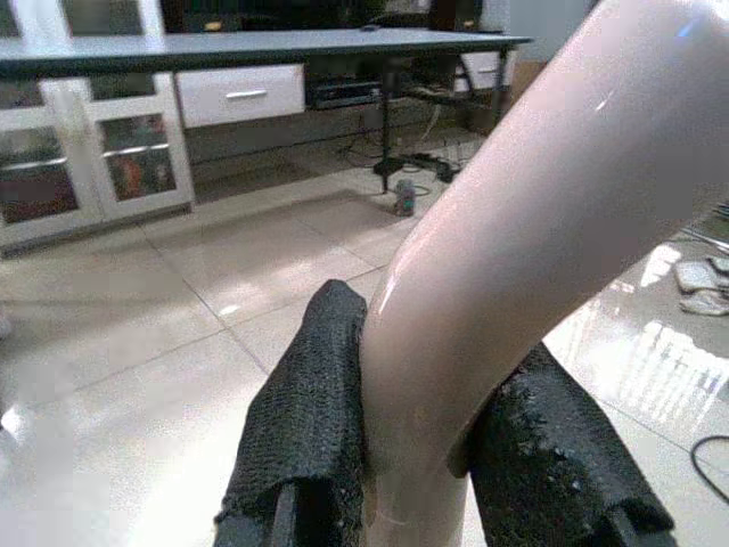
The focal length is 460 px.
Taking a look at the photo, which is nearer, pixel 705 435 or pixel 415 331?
pixel 415 331

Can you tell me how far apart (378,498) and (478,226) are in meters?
0.047

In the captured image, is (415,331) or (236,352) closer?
(415,331)

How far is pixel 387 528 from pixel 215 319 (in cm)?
112.9

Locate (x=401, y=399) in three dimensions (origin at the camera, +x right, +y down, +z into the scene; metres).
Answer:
(0.005, 0.019, 0.065)

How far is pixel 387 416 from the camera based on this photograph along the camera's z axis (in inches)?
2.60

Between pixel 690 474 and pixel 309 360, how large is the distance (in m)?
1.035

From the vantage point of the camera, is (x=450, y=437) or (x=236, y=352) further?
(x=236, y=352)

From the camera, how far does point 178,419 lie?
34.83 inches

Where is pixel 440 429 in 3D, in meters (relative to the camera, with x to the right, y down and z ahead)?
(0.011, 0.023, 0.065)

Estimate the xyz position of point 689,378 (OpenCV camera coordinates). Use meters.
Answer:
(0.725, 0.251, 1.027)

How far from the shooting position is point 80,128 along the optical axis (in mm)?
1386

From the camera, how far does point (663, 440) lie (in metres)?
0.891

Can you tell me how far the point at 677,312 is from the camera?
1.230 meters

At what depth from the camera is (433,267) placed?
61 millimetres

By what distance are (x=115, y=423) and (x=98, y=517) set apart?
0.609ft

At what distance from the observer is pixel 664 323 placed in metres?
1.194

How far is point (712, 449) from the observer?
0.873 m

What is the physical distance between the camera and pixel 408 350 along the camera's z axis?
0.063 meters
